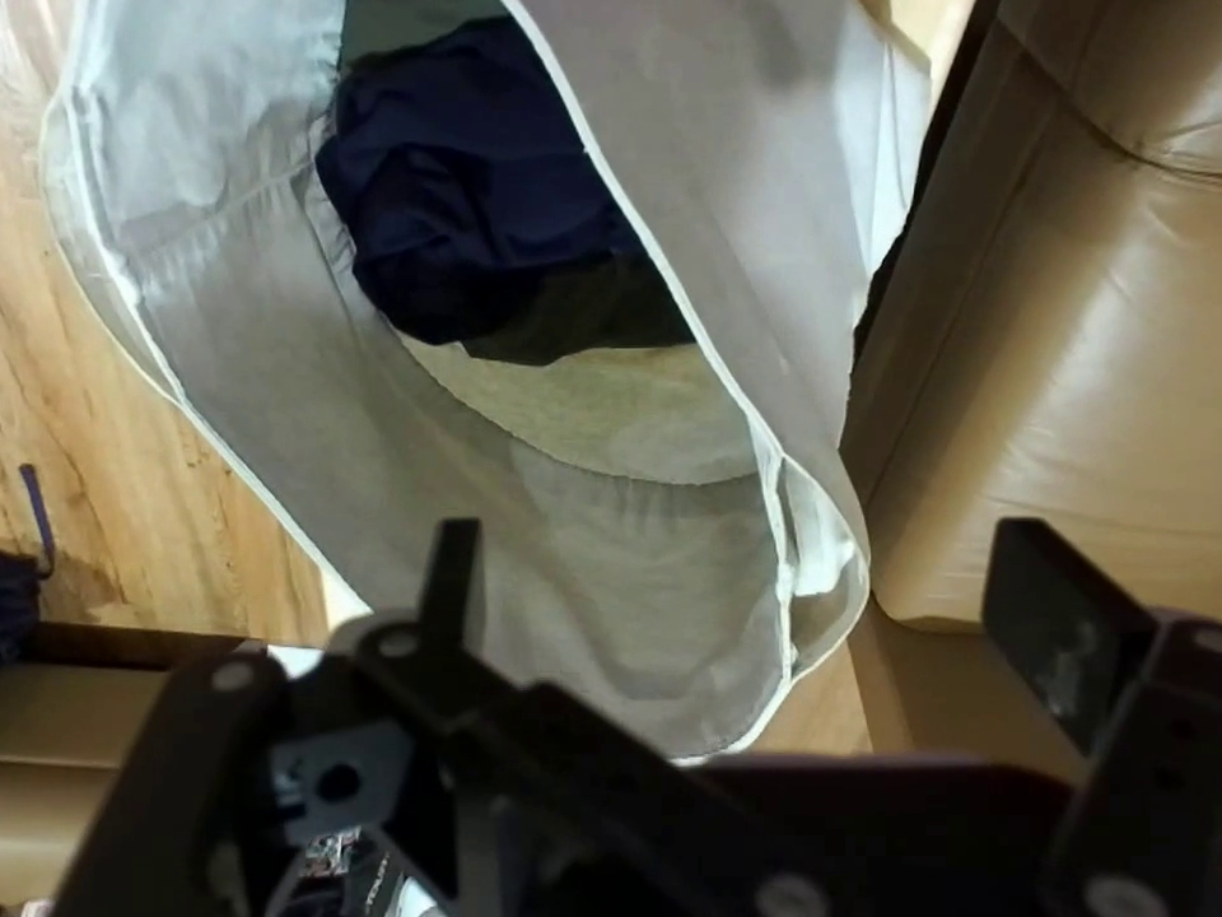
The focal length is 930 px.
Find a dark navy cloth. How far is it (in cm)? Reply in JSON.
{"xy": [461, 180], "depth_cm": 57.0}
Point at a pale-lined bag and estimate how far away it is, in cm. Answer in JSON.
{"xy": [206, 116], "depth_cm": 41.9}
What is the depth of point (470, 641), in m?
0.127
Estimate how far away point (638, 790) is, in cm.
8.3
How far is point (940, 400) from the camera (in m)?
0.956
